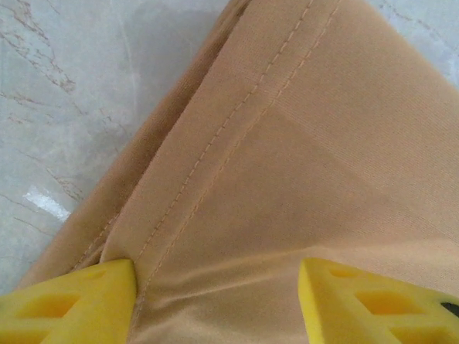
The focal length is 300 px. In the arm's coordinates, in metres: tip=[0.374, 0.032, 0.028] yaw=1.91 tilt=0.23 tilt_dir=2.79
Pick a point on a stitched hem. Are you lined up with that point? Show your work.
Stitched hem: pixel (226, 151)
Going straight down, the gripper lands at: (214, 267)
Gap right in the picture ~ 0.004 m
Gap up in the picture ~ 0.038 m
Picture right, in the arm's axes = (cos(yaw), sin(yaw)) = (cos(1.91), sin(1.91)) = (-0.333, 0.943)
Picture up, in the arm's axes = (-sin(yaw), cos(yaw)) = (-0.943, -0.333)
Move = gap right * picture right + gap up * picture up = 0.004 * (-0.333, 0.943) + 0.038 * (-0.943, -0.333) = (-0.037, -0.009) m
New position = tip + move = (0.374, 0.032) + (-0.037, -0.009) = (0.337, 0.023) m
Length of the move = sqrt((-0.037)**2 + (-0.009)**2) = 0.038 m
Lined up (within 0.02 m)? 0.038 >= 0.02, so no
